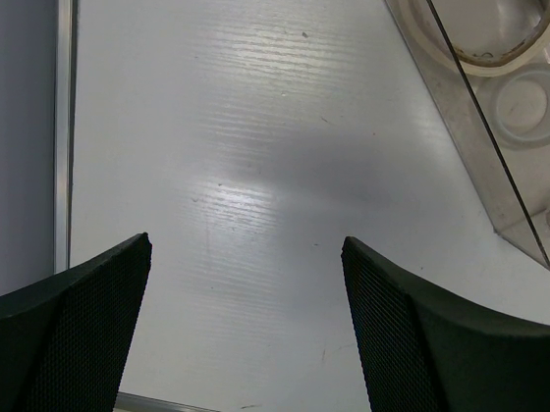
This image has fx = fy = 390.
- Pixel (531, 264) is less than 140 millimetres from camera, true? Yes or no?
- no
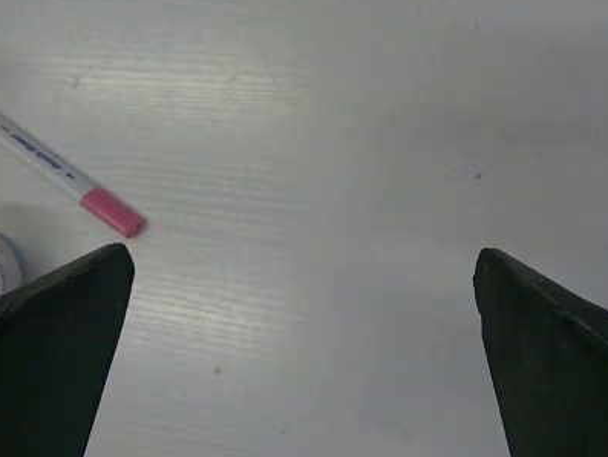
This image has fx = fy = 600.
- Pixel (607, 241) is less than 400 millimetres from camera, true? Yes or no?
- yes
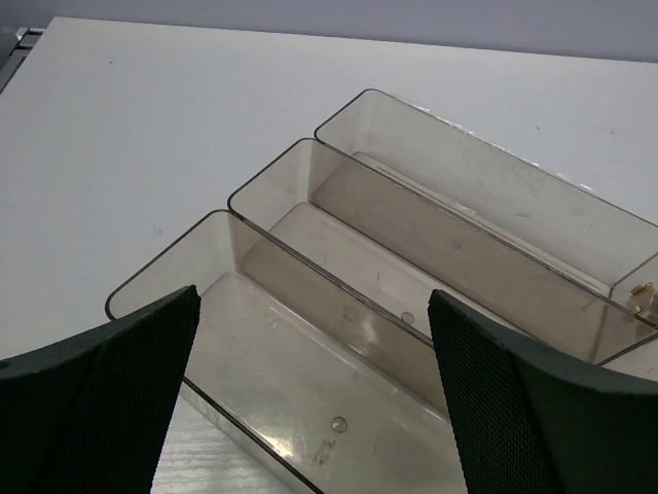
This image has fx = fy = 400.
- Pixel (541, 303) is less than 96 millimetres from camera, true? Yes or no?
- no
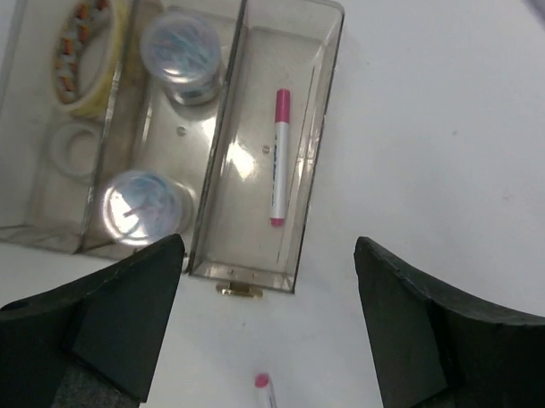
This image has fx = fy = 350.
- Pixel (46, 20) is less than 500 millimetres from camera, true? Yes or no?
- yes
